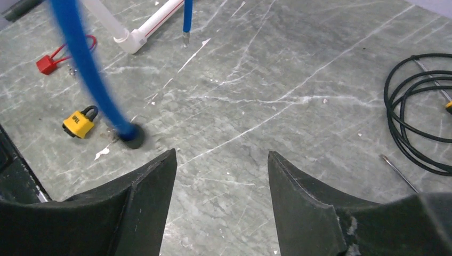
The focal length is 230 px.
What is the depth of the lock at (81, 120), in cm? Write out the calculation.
Physical size ≈ 4.7 cm
Opposite edges: (73, 113), (91, 128)
Size in the image = √((91 - 73)² + (128 - 113)²) = 23 px
Distance = focal length · physical size / size in the image = 230 · 4.7 / 23 = 47.0 cm
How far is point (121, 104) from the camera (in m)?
0.464
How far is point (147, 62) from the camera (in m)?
0.486
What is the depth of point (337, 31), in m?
0.431
